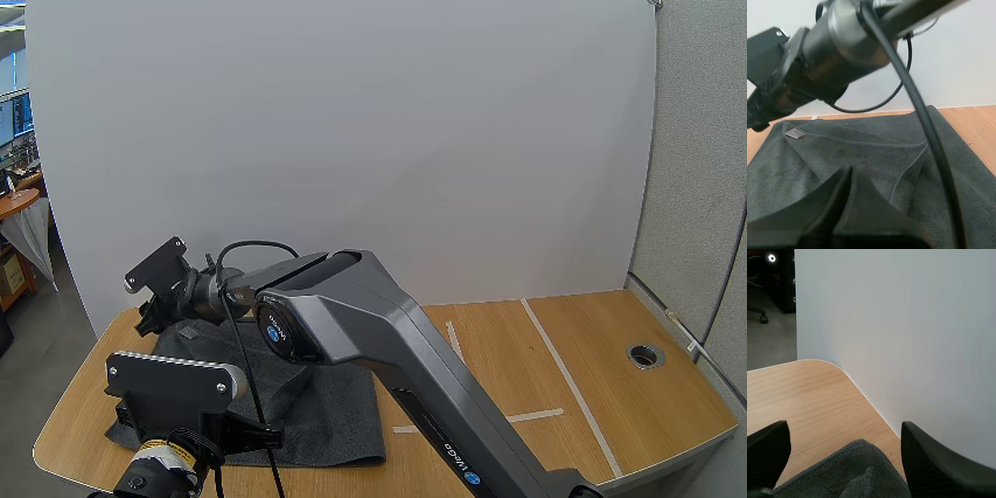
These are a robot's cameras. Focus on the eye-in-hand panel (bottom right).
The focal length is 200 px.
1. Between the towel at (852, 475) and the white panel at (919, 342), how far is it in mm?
124 mm
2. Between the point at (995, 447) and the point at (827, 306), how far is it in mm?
232 mm
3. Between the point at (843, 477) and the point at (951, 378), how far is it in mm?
118 mm
